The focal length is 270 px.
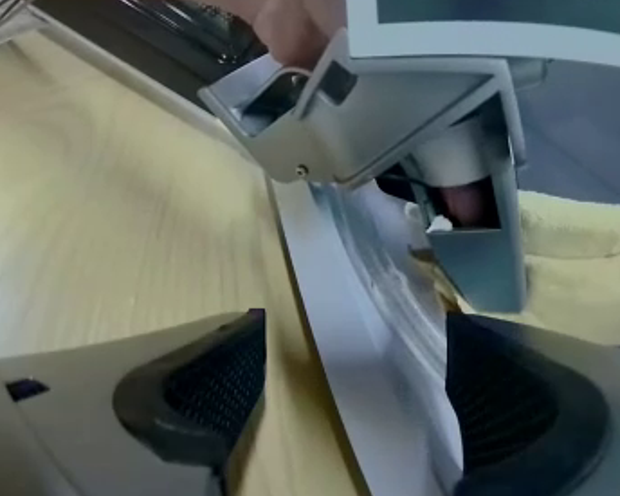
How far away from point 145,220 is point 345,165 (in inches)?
4.26

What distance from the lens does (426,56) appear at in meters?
0.050

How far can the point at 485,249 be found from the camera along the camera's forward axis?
0.101 meters

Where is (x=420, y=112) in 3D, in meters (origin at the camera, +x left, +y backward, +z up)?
(-0.030, -0.063, 0.035)

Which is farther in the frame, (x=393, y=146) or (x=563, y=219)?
(x=563, y=219)

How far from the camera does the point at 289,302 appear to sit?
0.536ft

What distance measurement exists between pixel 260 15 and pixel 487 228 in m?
0.131

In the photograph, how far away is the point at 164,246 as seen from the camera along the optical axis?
0.134m

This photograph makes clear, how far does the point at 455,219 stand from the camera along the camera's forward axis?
100 millimetres

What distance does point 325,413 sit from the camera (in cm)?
12.9

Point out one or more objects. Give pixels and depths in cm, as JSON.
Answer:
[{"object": "washing machine", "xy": [348, 338], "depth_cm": 12.2}]

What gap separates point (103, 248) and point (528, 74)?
177 mm

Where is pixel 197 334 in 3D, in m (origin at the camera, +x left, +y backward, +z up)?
(0.027, -0.065, -0.021)

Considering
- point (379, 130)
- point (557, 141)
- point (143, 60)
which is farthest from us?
point (557, 141)

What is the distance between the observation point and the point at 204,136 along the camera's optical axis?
0.694 ft

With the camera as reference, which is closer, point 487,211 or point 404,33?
point 404,33

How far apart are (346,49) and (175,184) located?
14.0 cm

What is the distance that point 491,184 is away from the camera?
8.4 centimetres
